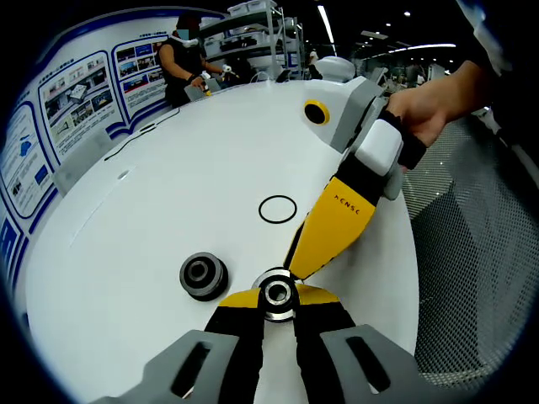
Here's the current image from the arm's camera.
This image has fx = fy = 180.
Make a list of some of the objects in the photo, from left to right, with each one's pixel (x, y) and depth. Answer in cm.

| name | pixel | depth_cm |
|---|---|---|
| black cylindrical part | [204, 276] | 13.1 |
| white plastic bin | [258, 63] | 251.9 |

